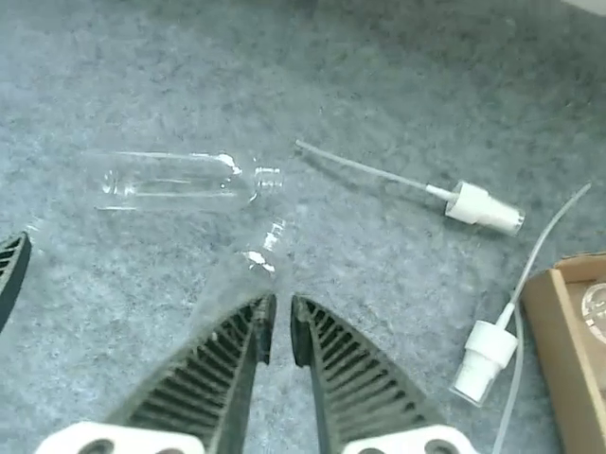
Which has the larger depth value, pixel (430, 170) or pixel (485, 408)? Pixel (430, 170)
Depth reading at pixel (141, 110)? 12.1 in
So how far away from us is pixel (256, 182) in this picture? 11.2 in
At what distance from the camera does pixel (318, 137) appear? 11.6 in
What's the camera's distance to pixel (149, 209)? 10.9 in
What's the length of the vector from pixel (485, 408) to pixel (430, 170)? 5.8 in
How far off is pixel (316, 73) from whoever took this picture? 12.5 in
